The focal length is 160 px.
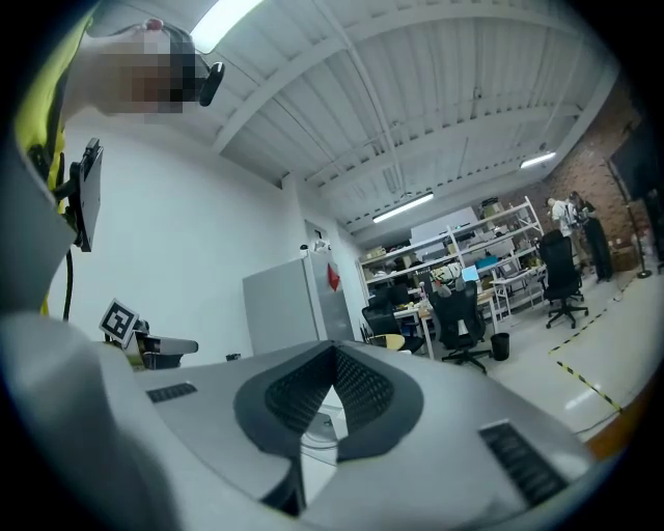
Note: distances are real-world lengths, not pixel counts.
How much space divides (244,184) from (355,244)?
9.940 ft

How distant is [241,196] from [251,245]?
0.511 metres

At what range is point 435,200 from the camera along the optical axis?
3122 millimetres

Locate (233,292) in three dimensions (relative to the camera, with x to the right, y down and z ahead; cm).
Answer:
(-71.3, 21.8, 101.6)

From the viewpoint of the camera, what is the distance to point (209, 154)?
41.88 inches

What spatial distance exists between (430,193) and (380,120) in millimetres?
1572

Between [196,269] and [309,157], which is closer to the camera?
[196,269]

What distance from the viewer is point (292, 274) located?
2.818 ft

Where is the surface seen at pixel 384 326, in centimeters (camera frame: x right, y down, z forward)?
(75.3, 92.1, 212.9)

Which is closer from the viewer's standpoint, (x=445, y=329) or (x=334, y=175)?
(x=445, y=329)

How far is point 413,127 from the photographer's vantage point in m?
1.468

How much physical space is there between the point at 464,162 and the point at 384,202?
5.902 ft

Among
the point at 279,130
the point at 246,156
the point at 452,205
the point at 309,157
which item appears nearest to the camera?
the point at 279,130

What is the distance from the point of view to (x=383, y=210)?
11.466 ft

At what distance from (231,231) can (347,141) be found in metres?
1.655

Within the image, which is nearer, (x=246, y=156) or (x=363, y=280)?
(x=246, y=156)

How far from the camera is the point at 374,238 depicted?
382.7 centimetres

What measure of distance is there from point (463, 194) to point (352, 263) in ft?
10.024

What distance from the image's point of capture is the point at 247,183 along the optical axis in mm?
1426

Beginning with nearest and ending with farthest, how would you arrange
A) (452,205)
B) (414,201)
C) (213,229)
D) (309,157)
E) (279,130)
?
1. (213,229)
2. (279,130)
3. (309,157)
4. (414,201)
5. (452,205)

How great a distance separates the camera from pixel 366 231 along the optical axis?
12.837 ft

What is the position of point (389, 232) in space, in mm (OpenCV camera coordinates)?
(1407, -745, 3706)

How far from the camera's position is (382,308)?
2.237m
